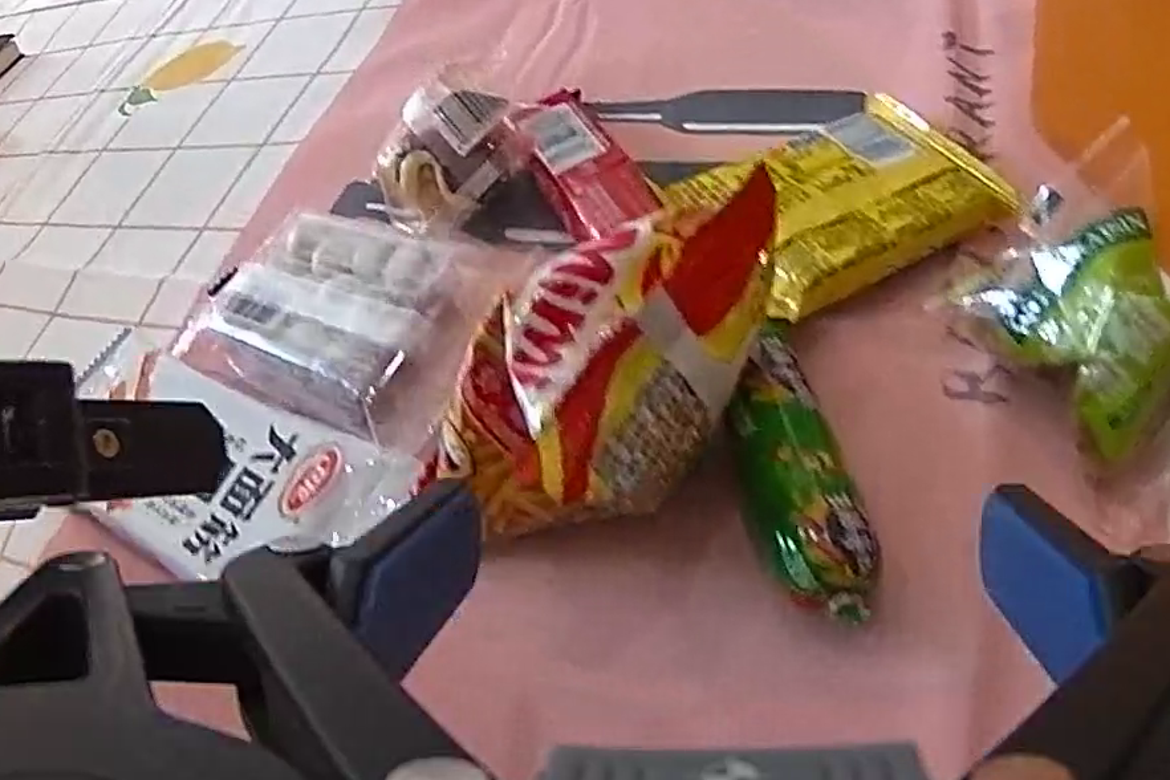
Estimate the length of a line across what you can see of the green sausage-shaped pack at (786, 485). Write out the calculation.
True span ≈ 2.5 cm
Edges: (742, 506), (843, 460)
Apparent span = sqrt((843 - 742)^2 + (506 - 460)^2) = 111 px
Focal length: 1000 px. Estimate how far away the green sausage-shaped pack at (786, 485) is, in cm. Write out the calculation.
Distance = focal length * true span / apparent span = 1000 * 2.5 / 111 = 22.5 cm
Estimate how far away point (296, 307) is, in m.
0.263
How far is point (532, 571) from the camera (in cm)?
21.9
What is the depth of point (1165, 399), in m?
0.208
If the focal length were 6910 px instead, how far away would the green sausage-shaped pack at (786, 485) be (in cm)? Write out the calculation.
Distance = focal length * true span / apparent span = 6910 * 2.5 / 111 = 155.6 cm
